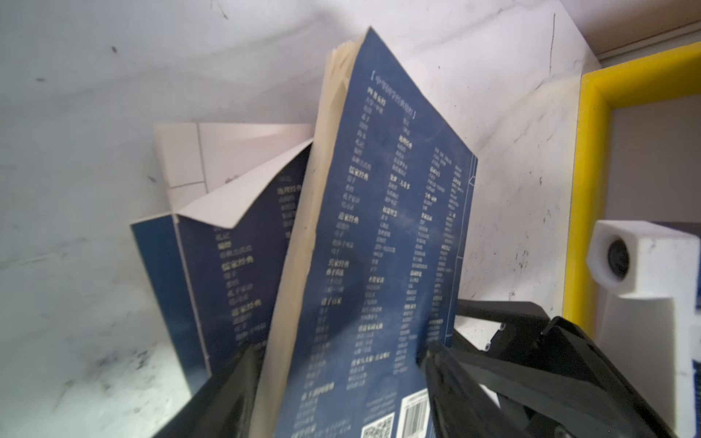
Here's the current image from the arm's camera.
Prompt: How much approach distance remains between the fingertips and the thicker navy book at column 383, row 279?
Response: about 26 mm

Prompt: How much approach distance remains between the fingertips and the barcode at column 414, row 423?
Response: about 15 mm

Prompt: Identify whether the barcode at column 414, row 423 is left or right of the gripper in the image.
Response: right

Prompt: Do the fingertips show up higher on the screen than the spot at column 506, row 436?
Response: yes

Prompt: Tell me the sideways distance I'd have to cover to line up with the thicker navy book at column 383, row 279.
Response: right by 19 mm

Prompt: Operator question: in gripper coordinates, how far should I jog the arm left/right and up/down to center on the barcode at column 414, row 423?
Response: right by 42 mm, down by 76 mm

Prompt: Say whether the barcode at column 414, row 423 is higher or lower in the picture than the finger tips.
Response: lower

